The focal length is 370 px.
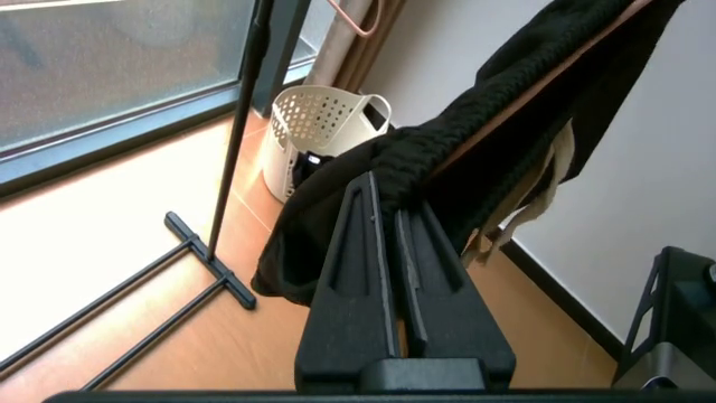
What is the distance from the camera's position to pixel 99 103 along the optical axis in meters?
1.162

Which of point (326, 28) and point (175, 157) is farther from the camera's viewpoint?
point (326, 28)

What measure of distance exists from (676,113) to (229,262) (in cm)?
152.6

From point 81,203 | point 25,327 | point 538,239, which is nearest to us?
point 25,327

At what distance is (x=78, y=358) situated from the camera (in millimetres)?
903

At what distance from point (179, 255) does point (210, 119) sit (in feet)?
2.045

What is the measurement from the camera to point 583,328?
163.8cm

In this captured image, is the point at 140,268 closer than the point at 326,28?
Yes

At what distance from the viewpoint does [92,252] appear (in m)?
1.054

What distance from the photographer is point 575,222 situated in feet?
4.868

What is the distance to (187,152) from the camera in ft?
4.510

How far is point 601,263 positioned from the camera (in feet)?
4.868

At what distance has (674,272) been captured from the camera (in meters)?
0.485

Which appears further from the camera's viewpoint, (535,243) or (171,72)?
(535,243)

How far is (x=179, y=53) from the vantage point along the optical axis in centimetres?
124.1

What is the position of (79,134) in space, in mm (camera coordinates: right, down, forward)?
(-888, -218, 1168)

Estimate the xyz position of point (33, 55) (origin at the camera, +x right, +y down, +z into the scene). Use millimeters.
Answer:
(-815, -373, 916)

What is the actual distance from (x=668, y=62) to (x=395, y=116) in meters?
1.080

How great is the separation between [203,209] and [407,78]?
1.102 meters

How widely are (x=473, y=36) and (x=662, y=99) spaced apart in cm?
69.3

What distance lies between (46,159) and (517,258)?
1.843 meters

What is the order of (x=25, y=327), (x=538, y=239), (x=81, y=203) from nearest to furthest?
(x=25, y=327)
(x=81, y=203)
(x=538, y=239)

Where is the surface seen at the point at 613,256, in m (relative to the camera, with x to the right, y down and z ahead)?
(1.041, 0.219, 1.439)
